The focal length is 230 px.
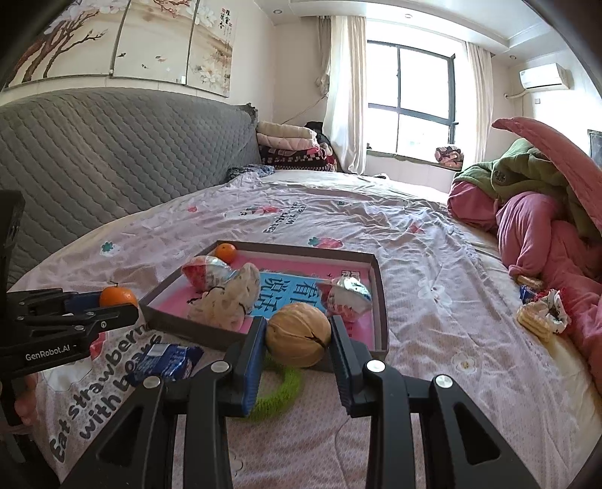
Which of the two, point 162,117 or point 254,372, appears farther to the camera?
point 162,117

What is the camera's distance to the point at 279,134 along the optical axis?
175.4 centimetres

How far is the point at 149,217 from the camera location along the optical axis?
63.9 cm

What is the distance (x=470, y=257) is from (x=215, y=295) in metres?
0.512

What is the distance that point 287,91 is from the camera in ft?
7.471

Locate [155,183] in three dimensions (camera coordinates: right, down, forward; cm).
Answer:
(-62.1, -34.8, 82.1)

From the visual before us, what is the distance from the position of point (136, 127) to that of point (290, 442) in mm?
1087

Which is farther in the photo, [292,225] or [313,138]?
[313,138]

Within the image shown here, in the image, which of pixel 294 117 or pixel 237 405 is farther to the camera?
pixel 294 117

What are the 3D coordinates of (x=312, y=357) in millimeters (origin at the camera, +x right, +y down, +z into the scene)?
(6, 43, 99)

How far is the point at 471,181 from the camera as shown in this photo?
70.9 centimetres

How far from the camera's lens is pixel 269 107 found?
2313 millimetres

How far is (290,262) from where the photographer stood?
0.414 m

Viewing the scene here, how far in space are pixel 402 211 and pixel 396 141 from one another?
2903 millimetres

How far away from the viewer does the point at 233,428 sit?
0.493 feet

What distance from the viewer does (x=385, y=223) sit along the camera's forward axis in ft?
2.045

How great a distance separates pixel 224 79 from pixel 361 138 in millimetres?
1625

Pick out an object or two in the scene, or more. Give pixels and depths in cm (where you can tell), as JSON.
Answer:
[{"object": "grey quilted headboard", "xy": [94, 151]}, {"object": "tan walnut", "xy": [298, 335], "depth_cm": 9.9}, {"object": "biscuit wrapper", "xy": [542, 316]}]
